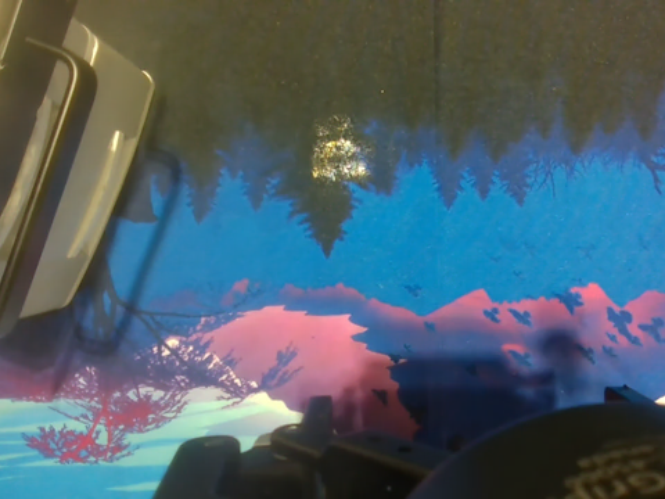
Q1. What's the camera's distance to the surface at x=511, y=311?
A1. The camera is 16.6 in from the surface at x=511, y=311.

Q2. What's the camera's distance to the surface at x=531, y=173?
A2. The camera is 16.5 in from the surface at x=531, y=173.

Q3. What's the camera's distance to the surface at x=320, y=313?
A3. The camera is 16.8 in from the surface at x=320, y=313.

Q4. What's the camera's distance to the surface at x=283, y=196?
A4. The camera is 16.9 in from the surface at x=283, y=196.

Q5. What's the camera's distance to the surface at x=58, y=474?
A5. The camera is 17.2 in from the surface at x=58, y=474.

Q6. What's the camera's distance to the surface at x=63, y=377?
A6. The camera is 17.1 in from the surface at x=63, y=377.

